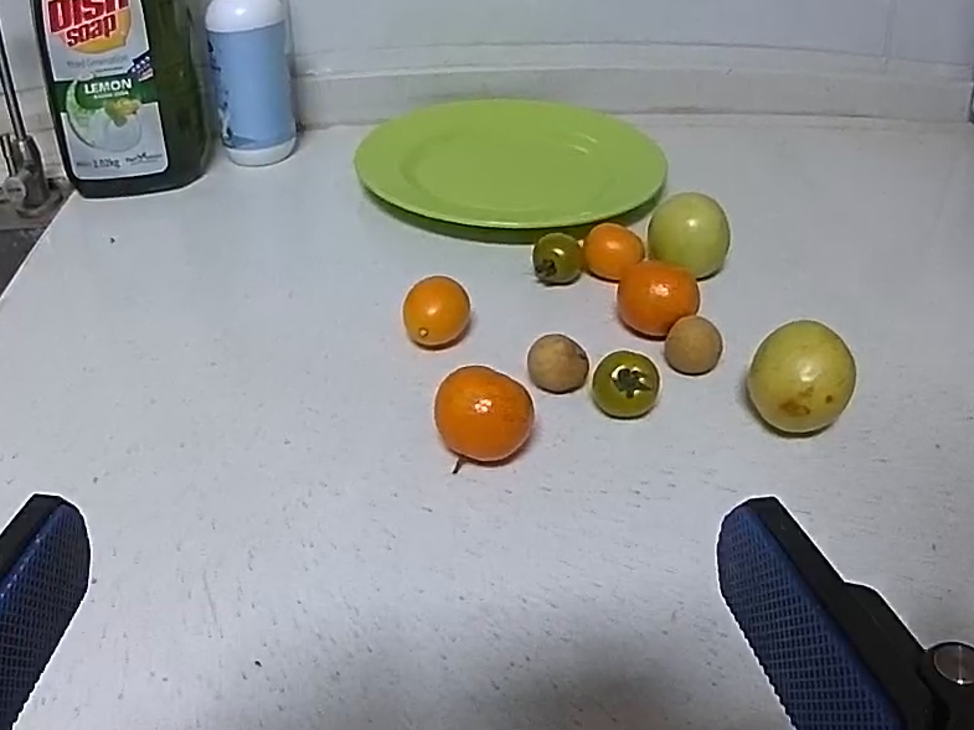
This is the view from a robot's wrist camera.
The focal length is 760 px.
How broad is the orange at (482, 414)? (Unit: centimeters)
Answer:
Something like 4.1 cm.
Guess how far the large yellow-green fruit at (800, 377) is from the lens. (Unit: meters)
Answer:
The depth is 0.292 m.
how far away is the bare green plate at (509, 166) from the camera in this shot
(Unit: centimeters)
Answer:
55.5 cm from the camera.
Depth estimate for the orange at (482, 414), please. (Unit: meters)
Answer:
It's roughly 0.297 m from the lens.
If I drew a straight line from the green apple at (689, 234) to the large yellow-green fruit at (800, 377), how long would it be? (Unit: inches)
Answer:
approx 5.3 in
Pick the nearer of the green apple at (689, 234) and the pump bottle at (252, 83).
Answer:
The green apple is closer.
